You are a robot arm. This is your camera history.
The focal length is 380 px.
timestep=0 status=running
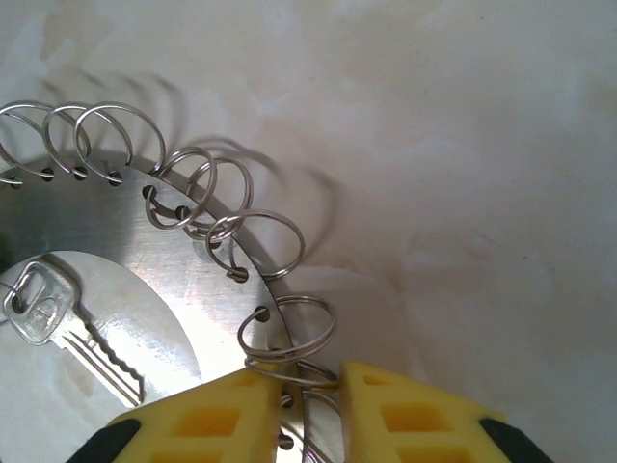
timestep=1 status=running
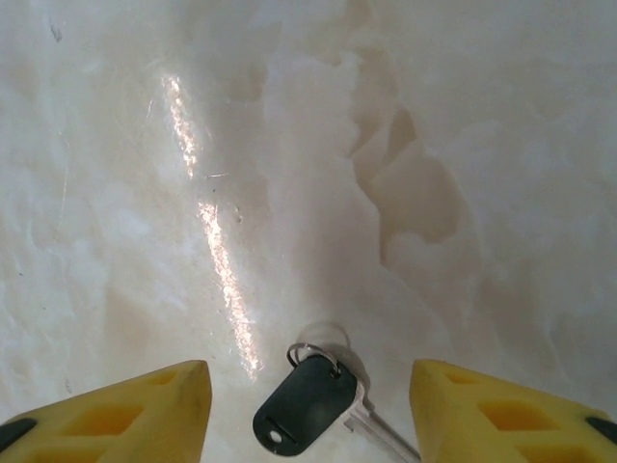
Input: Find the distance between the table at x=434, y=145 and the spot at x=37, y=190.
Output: The spot at x=37, y=190 lies at a distance from the table at x=434, y=145 of about 14.4 cm.
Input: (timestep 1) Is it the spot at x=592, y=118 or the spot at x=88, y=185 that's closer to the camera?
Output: Checking the spot at x=592, y=118 against the spot at x=88, y=185, the one with less depth is the spot at x=592, y=118.
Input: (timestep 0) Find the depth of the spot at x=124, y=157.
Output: The distance from the camera to the spot at x=124, y=157 is 10.8 cm.
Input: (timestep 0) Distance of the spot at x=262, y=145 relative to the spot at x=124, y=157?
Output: The straight-line distance between the spot at x=124, y=157 and the spot at x=262, y=145 is 4.2 cm.
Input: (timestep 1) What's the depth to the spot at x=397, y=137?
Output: The spot at x=397, y=137 is at a depth of 11.1 cm.
